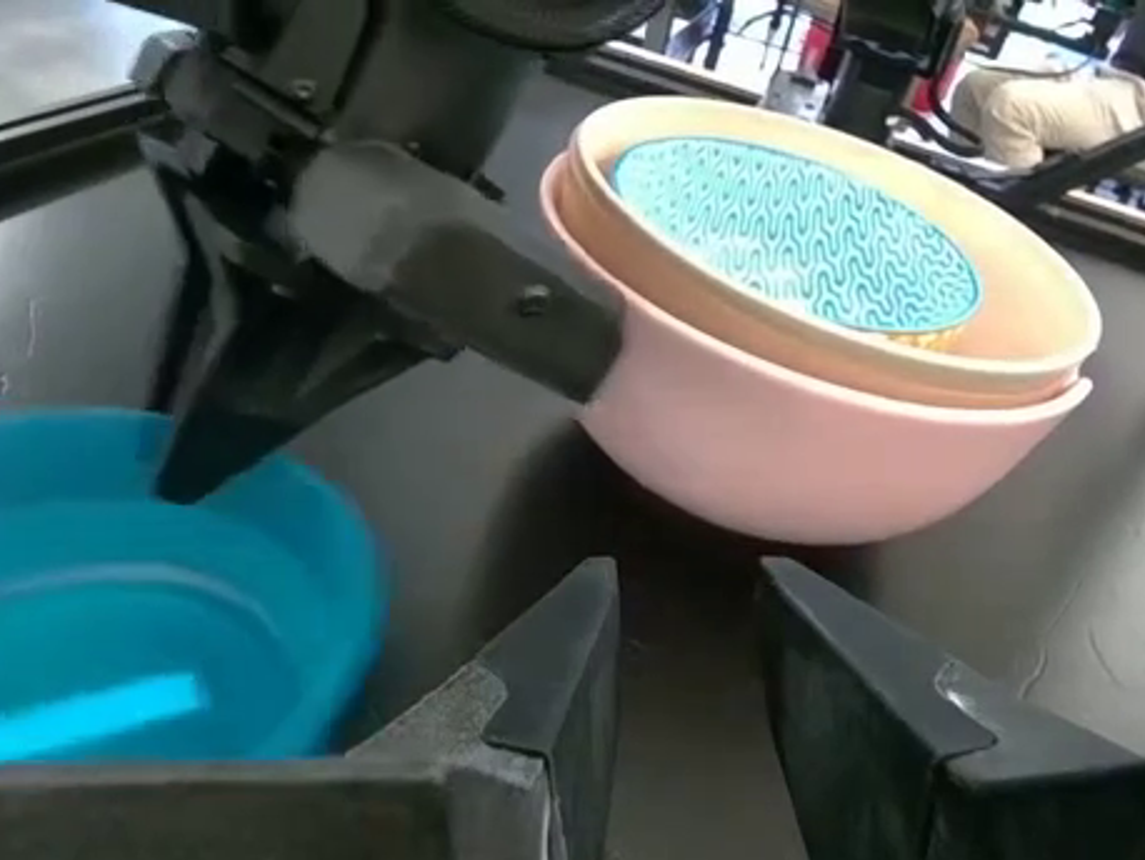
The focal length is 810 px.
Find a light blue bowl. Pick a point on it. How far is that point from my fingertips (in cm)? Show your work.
Where the fingertips would meet: pixel (687, 597), depth ≈ 11.0 cm
Light blue bowl: pixel (758, 211), depth ≈ 30.7 cm
Forward = object depth − fingertip depth = 30.7 − 11.0 = 19.7 cm
Right of the fingertips ≈ 4.5 cm
Down from the fingertips ≈ -11.2 cm
Straight-line distance = √(forward² + right² + down²) = √(19.7² + 4.5² + (-11.2)²) = 23.1 cm
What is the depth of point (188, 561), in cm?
21.6
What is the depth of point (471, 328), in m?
0.149
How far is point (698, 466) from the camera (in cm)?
23.0
